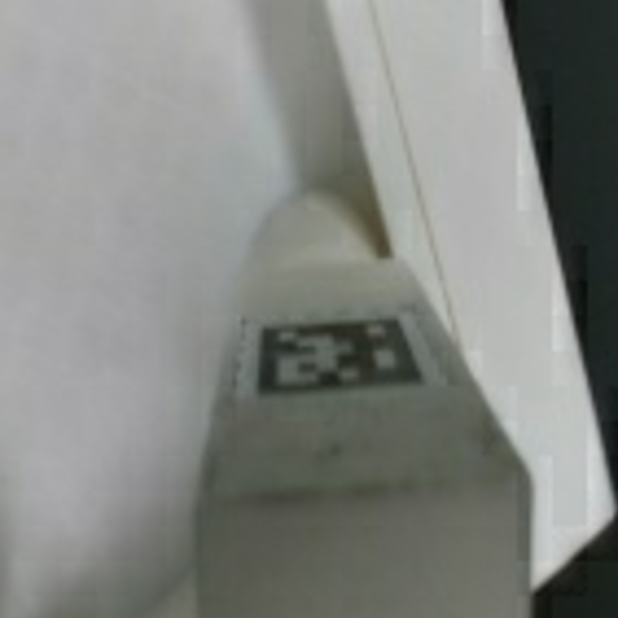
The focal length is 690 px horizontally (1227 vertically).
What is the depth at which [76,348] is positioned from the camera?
0.160 meters

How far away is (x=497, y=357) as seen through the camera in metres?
0.139

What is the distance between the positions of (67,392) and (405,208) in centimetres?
8.3

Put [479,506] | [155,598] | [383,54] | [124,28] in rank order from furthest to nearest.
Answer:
[155,598] > [124,28] > [383,54] > [479,506]

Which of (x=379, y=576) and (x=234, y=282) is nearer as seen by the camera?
(x=379, y=576)

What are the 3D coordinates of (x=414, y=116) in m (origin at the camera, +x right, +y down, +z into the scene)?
(0.020, -0.020, 0.129)

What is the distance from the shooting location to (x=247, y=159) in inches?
6.08

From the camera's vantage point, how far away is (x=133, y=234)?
15.6 centimetres

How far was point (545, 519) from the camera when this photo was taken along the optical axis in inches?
5.75

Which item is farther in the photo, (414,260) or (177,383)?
(177,383)

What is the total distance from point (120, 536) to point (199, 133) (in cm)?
6.0

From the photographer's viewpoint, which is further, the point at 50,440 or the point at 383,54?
the point at 50,440

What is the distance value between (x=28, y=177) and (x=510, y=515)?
0.405 feet

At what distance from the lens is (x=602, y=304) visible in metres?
0.168

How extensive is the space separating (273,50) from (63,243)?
0.174 feet

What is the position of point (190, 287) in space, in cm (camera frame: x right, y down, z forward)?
(-2.7, -0.3, 15.9)

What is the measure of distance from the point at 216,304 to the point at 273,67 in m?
0.033

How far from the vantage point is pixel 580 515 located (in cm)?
14.7

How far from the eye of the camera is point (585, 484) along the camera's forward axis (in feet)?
0.478

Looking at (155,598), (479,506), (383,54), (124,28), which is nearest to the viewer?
(479,506)

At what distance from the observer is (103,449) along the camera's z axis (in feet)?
0.541

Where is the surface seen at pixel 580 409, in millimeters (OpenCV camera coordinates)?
(56, 12, 143)
